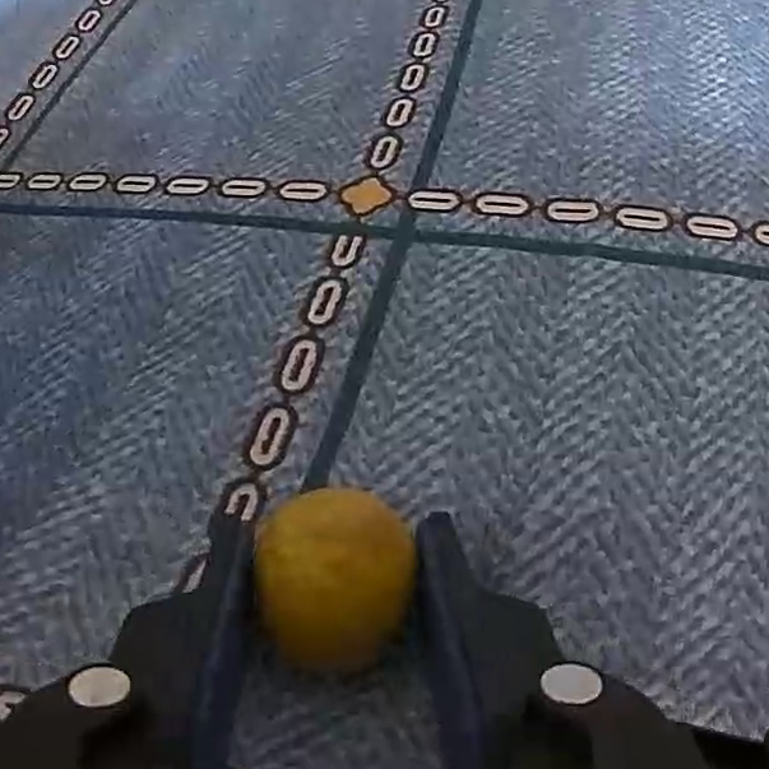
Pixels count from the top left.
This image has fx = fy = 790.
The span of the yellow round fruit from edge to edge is 0.9 inches.
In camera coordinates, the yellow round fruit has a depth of 4.0 inches.
